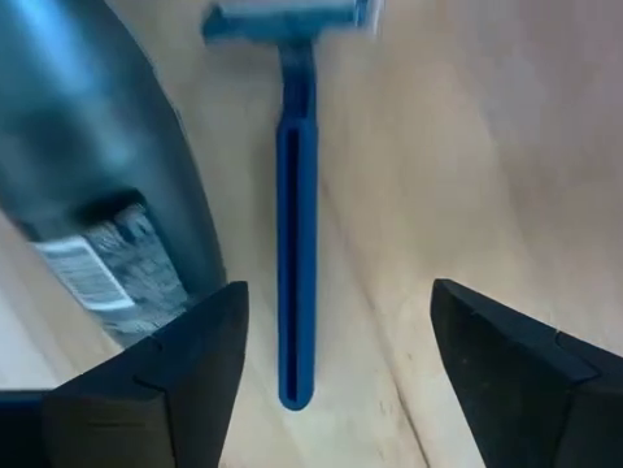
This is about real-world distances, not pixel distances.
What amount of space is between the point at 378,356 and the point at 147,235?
7.9 centimetres

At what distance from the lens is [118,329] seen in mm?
111

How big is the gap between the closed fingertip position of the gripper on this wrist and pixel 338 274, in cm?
1.9

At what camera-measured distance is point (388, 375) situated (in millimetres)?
134

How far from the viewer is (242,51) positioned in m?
0.114

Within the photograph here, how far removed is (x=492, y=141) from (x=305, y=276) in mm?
62

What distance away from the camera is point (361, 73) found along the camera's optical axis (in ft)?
0.368

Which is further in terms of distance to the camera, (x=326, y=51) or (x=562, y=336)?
(x=326, y=51)

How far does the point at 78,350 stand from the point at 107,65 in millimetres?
103

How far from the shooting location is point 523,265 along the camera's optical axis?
120 mm

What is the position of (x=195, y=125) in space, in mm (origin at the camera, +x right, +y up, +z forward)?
(-33, 31, 120)

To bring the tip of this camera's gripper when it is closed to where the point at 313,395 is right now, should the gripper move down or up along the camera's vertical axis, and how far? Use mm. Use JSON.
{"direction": "down", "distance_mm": 35}

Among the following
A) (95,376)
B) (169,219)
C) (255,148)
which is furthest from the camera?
(255,148)

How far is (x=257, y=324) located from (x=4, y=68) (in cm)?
9.2

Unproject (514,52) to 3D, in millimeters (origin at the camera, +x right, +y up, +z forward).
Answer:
(52, 46, 107)

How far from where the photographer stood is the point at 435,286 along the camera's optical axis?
0.345 feet

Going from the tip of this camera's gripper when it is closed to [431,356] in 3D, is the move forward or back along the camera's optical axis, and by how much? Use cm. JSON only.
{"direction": "forward", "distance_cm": 2.2}

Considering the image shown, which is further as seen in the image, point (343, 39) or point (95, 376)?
point (343, 39)

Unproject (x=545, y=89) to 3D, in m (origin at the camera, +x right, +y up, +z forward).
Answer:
(0.060, 0.037, 0.108)

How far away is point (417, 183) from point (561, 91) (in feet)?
0.140

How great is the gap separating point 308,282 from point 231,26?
6.8 centimetres

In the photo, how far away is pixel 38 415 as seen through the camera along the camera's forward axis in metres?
0.034

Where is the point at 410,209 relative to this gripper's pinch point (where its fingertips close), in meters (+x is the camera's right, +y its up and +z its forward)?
(0.018, 0.025, 0.011)

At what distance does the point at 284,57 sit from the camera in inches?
4.32

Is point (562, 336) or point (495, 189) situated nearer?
point (562, 336)

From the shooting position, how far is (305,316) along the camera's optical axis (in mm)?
123

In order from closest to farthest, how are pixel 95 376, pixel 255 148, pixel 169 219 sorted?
pixel 95 376
pixel 169 219
pixel 255 148
